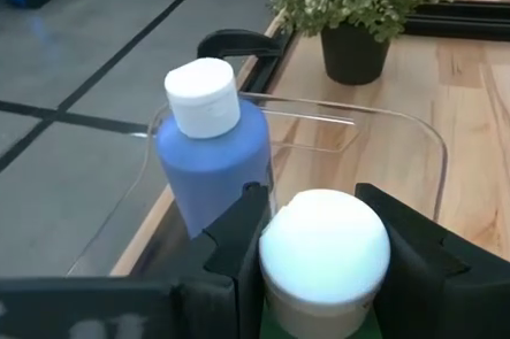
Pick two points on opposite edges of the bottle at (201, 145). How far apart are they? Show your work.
True size ≈ 4.6 cm
Edge pixels: (161, 161), (265, 121)
Apparent size = sqrt((265 - 161)^2 + (161 - 121)^2) = 111 px
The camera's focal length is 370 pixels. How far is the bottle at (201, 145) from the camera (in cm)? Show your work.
Distance from the camera = focal length * true size / apparent size = 370 * 4.6 / 111 = 15.3 cm
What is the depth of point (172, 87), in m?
0.141
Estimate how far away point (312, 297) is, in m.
0.069
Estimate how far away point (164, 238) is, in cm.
26.2
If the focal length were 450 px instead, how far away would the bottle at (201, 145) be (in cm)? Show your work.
Distance from the camera = focal length * true size / apparent size = 450 * 4.6 / 111 = 18.6 cm
